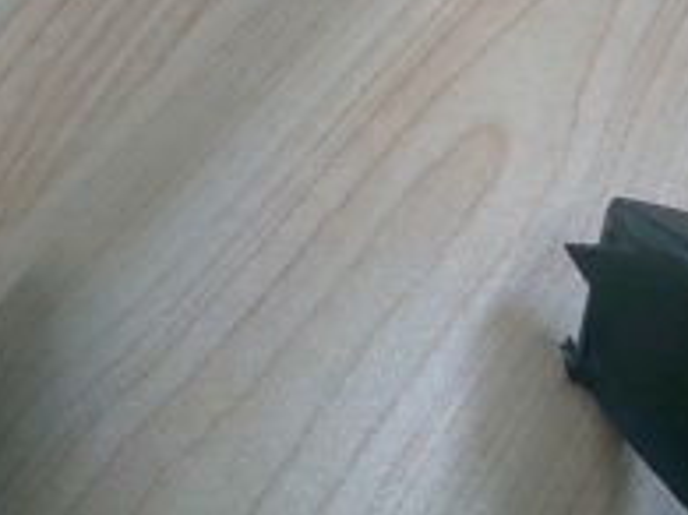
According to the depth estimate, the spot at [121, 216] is 11.0 cm from the camera.
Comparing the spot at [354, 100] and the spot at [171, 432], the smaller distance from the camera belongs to the spot at [171, 432].
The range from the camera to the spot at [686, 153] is 13.0 cm.
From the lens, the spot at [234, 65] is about 12.3 cm away.
